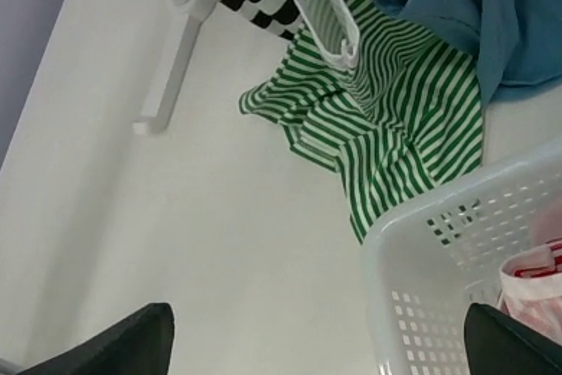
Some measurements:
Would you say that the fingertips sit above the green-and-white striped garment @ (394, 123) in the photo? no
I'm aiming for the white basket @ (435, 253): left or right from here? right
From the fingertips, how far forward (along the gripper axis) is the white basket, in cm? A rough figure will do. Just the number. 17
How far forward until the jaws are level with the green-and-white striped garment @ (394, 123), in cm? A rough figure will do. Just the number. 32
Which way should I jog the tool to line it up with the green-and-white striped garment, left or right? right
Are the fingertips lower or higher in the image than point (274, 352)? higher
